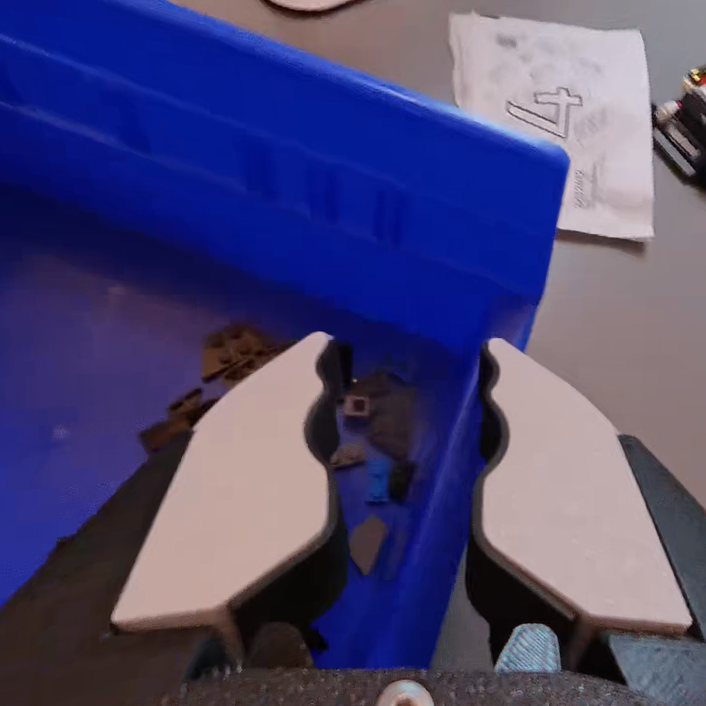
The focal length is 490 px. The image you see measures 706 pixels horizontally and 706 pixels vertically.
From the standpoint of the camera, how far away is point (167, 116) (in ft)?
0.53

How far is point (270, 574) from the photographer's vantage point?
0.07 metres

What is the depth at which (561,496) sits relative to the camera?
74 mm

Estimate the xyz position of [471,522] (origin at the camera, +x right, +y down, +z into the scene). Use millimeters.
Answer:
(19, 26, 71)

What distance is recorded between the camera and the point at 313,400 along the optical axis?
3.97 inches

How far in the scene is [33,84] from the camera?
0.17 m

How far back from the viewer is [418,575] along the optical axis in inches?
5.08

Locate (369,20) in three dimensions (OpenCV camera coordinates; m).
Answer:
(0.012, -0.184, 0.282)

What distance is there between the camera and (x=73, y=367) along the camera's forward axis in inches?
8.09

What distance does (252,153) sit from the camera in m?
0.16

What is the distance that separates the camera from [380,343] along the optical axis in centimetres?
20.6

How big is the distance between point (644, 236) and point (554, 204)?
12.8 centimetres

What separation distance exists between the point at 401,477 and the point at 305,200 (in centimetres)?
10.5

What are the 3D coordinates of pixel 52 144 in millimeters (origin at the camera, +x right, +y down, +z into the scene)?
(-107, -75, 198)
